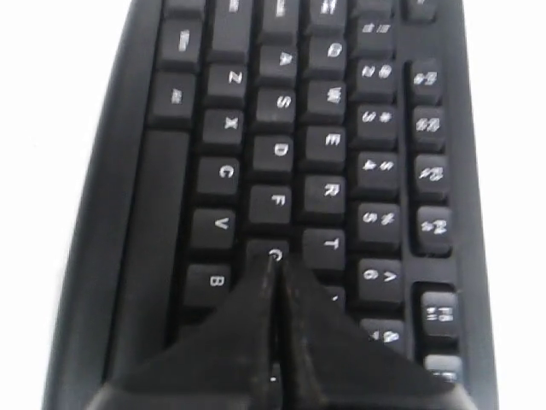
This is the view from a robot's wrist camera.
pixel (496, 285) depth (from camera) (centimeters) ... 16.4
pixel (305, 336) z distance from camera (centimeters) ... 7.3
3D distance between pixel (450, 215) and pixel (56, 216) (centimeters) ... 14.6
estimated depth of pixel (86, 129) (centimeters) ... 17.4
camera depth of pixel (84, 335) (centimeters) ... 13.7
